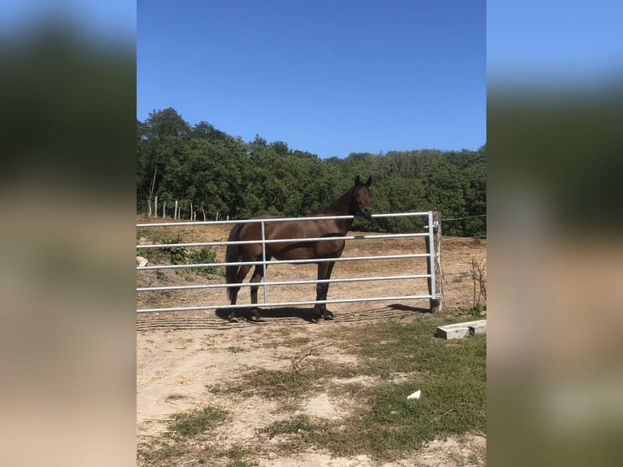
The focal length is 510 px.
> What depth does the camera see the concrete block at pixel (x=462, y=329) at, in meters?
4.81 metres
